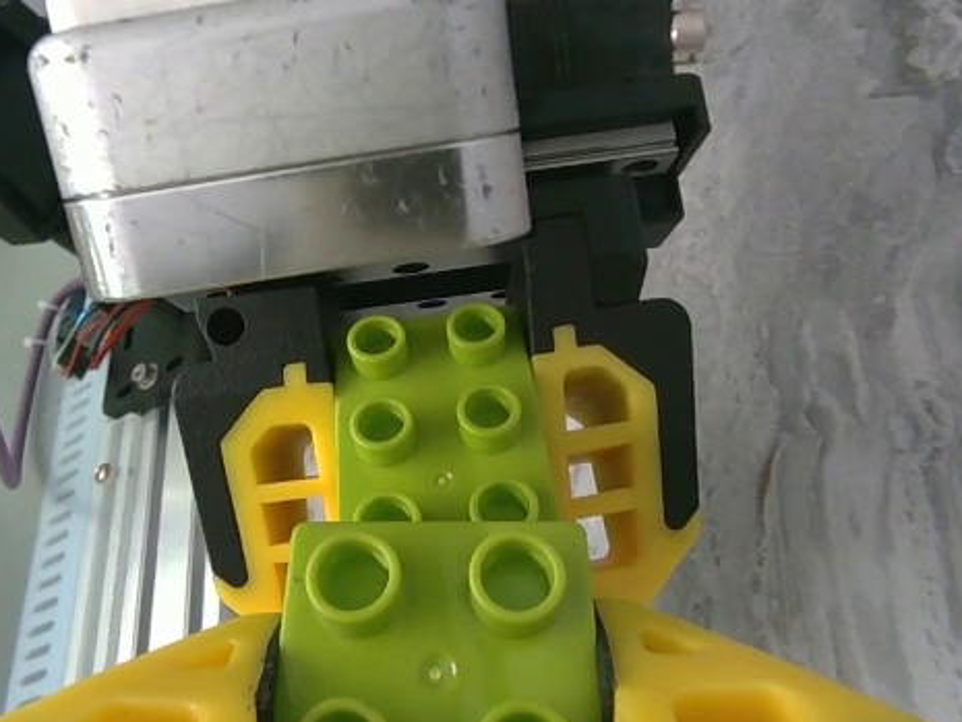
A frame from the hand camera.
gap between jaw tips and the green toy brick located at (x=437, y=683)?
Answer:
16 millimetres
